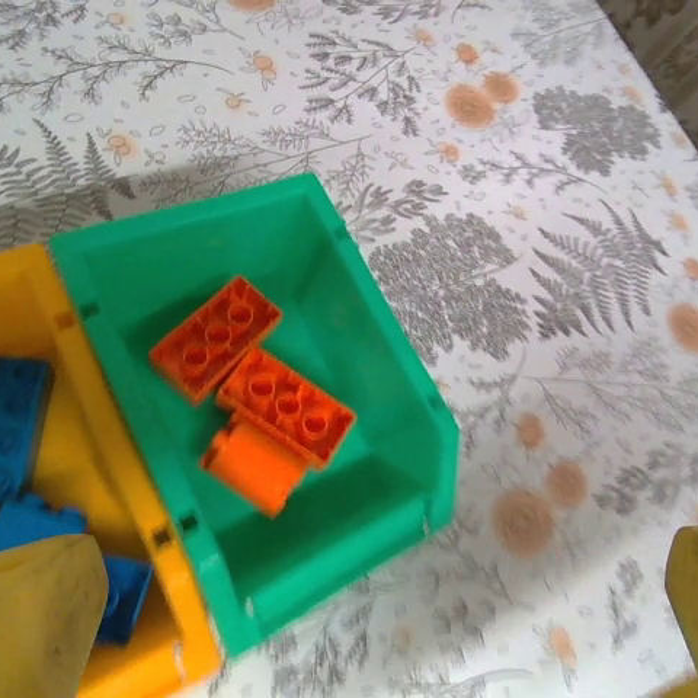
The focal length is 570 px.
required lateral move for the yellow-orange bin seen at (6, 306): Left.
the green bin seen at (406, 364) side-to-side offset: 1.2 centimeters to the right.
camera depth of the green bin seen at (406, 364): 25.1 centimeters.
